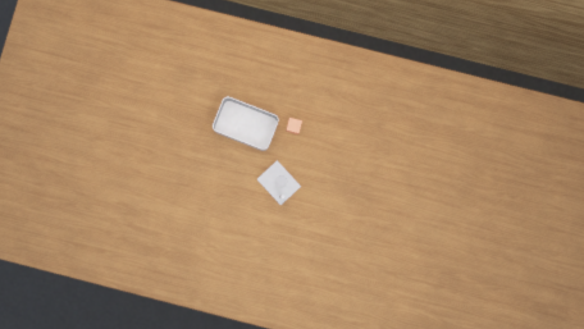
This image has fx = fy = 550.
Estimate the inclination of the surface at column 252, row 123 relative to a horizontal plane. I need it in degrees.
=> 0
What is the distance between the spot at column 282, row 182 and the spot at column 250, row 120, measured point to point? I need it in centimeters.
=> 14.2
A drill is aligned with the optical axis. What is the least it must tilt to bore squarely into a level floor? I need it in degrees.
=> 5
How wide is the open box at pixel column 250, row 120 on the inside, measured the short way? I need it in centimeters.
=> 7.1
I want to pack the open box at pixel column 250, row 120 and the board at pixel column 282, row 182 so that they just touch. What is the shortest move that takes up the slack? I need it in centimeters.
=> 3.1
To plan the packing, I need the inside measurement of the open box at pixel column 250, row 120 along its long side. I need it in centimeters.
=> 11.5
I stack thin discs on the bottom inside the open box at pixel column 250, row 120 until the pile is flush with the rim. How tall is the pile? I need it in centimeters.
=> 3.9
